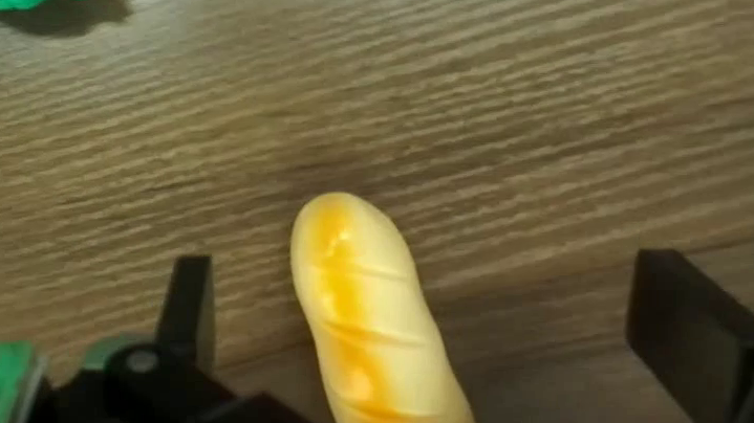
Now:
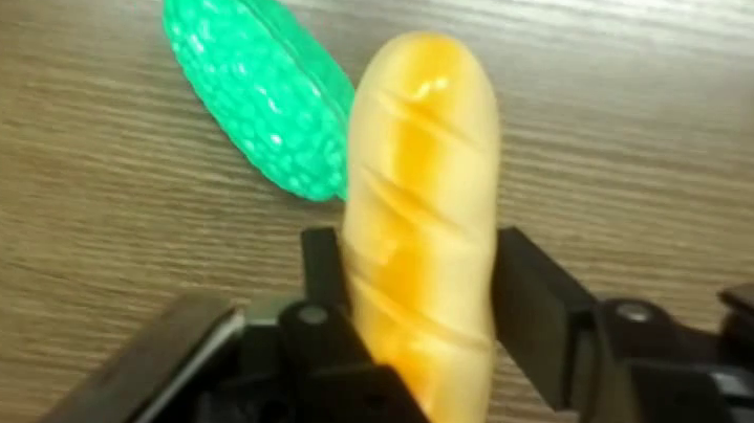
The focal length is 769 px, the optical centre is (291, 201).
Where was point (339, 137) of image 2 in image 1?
out of view
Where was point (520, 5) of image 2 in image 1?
out of view
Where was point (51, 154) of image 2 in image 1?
out of view
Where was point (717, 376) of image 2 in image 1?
on the gripper
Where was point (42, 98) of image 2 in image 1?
out of view
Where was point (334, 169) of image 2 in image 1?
out of view
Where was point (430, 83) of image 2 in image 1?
moved
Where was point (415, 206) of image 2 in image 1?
moved
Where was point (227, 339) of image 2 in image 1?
on the gripper
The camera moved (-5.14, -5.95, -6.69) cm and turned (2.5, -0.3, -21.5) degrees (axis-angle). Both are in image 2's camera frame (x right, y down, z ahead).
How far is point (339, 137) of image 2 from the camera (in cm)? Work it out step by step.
Match in image 1: out of view, so can't triangulate
Estimated depth ≈ 23.9 cm
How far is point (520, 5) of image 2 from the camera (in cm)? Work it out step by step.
Match in image 1: out of view, so can't triangulate
Estimated depth ≈ 27.1 cm
